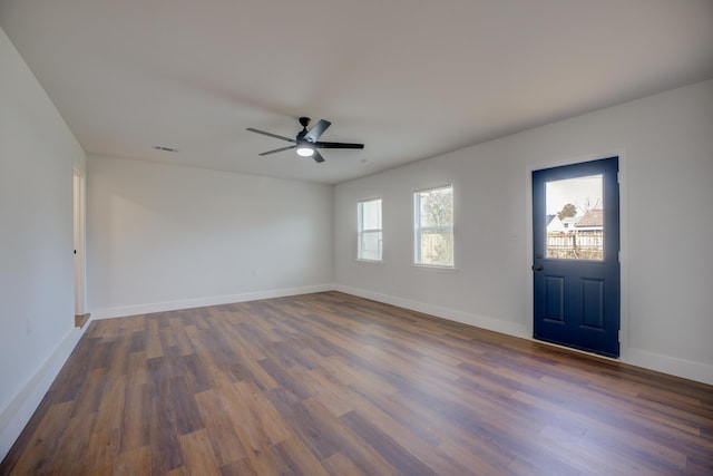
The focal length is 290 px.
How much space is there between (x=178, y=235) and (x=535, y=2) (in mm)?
5774

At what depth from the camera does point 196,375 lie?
9.05 feet

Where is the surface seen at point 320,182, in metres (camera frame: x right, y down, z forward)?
(-0.85, -1.31, 6.92)

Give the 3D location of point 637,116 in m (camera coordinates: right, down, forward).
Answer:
(2.75, -1.19, 2.88)

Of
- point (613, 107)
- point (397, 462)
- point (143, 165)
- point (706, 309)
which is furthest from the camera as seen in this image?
point (143, 165)

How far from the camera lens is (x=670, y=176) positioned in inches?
107

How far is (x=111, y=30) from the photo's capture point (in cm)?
191

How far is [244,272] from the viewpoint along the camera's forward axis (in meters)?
6.04

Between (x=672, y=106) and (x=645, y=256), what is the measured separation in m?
1.40

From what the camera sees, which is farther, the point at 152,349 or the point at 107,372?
the point at 152,349

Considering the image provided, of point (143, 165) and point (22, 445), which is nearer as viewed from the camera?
point (22, 445)

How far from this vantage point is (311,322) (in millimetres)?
4441

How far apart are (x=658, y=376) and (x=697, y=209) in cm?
153

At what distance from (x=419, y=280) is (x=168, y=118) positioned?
4.20m

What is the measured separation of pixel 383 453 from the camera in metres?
1.74

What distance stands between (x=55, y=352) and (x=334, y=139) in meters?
3.75

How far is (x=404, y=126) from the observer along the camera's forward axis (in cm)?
353

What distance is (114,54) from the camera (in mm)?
2145

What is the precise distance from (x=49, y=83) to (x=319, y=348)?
3534 mm

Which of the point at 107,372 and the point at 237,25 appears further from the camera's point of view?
the point at 107,372

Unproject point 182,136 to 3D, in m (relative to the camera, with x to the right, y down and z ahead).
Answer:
(-2.28, -1.32, 3.84)

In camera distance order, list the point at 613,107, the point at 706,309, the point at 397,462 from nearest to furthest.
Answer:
the point at 397,462 < the point at 706,309 < the point at 613,107

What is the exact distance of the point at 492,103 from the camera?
292 centimetres
